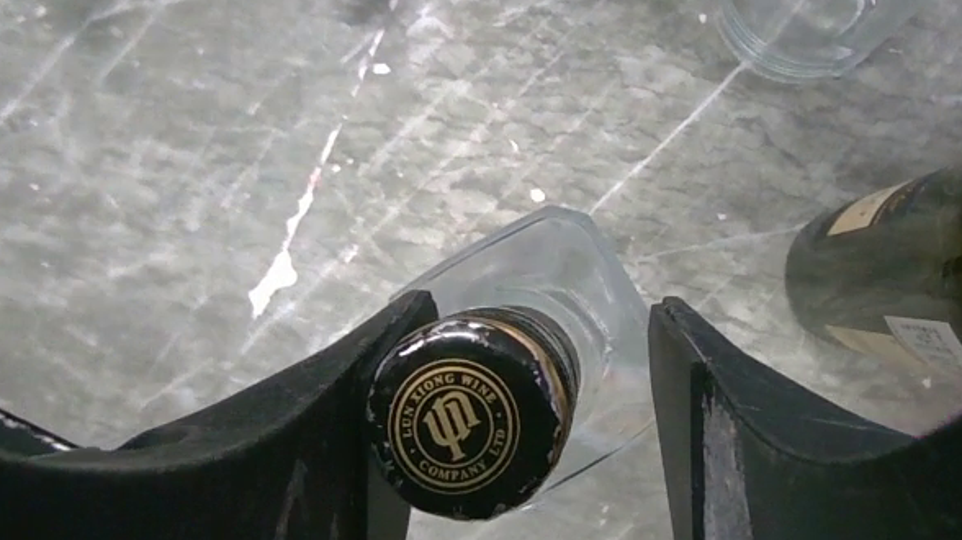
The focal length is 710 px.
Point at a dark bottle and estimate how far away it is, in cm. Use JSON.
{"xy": [473, 382], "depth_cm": 10.3}
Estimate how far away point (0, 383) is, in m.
0.390
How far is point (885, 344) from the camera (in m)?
0.260
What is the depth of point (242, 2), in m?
0.401
